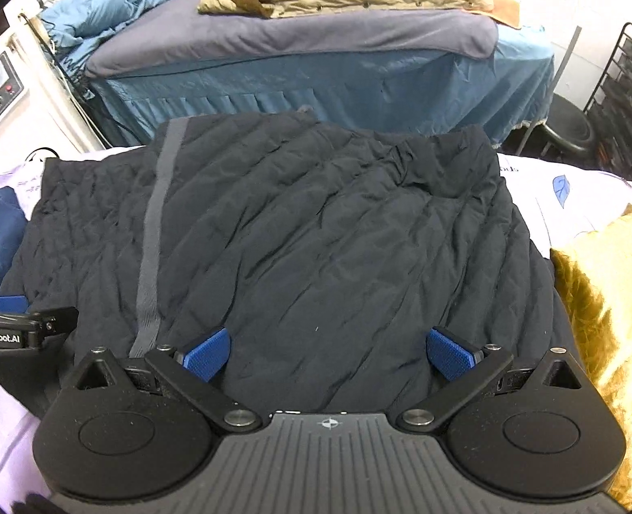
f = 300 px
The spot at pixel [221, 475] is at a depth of 4.1 cm.
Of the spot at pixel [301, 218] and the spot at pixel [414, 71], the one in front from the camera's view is the spot at pixel [301, 218].
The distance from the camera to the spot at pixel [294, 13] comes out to 53.0 cm.
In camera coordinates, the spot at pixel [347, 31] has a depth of 50.2 cm.
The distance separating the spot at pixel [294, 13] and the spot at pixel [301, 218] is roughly 62.6 cm.
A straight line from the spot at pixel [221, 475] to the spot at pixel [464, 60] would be 66.9 cm long.
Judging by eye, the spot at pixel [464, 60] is 46.0 cm from the camera.
